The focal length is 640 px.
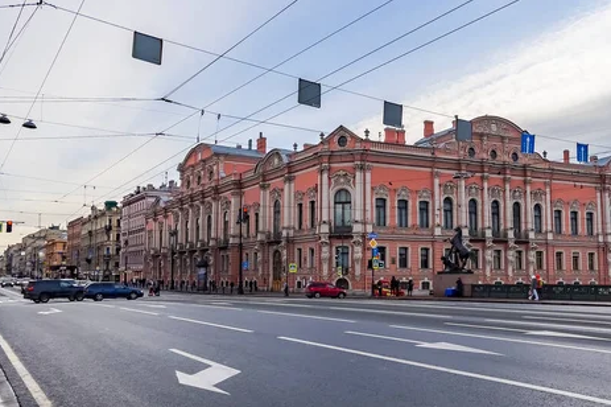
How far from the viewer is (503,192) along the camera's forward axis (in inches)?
2391

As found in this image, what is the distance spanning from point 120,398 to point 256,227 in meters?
57.3

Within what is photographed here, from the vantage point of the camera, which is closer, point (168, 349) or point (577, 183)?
point (168, 349)

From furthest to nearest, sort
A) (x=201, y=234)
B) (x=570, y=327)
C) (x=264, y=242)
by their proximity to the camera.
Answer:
1. (x=201, y=234)
2. (x=264, y=242)
3. (x=570, y=327)

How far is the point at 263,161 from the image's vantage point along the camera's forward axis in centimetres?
6393

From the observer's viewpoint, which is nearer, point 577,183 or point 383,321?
point 383,321

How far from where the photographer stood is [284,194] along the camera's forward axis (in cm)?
6000

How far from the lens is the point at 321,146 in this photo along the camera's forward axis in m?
55.1

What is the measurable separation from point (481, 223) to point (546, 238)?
797 centimetres

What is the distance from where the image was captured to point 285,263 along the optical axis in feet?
193

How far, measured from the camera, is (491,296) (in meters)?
38.9

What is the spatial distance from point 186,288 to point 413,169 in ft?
114

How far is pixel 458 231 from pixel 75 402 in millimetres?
36065

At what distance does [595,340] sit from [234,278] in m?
57.1

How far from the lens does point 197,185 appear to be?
78835 millimetres

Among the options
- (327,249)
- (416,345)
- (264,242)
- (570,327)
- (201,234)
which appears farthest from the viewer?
(201,234)

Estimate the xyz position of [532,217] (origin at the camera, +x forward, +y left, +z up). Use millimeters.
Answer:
(62069, -22351, -1368)

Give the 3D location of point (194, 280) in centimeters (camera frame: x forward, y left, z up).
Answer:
(7771, 1341, -935)

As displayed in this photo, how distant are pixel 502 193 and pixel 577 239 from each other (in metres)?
10.6

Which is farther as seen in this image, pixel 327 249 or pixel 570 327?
pixel 327 249

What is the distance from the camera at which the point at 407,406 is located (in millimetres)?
6886

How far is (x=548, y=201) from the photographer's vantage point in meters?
63.0

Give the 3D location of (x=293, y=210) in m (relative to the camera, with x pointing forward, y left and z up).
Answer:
(58.94, 1.09, -0.67)
